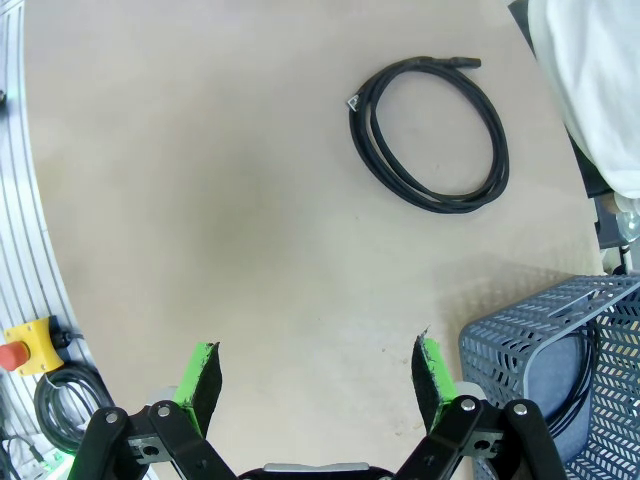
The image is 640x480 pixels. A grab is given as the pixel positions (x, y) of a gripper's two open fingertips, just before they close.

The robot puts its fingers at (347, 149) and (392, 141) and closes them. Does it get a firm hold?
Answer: Yes

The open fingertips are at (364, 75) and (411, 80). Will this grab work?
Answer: No

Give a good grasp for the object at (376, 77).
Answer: [[464, 181], [484, 215]]

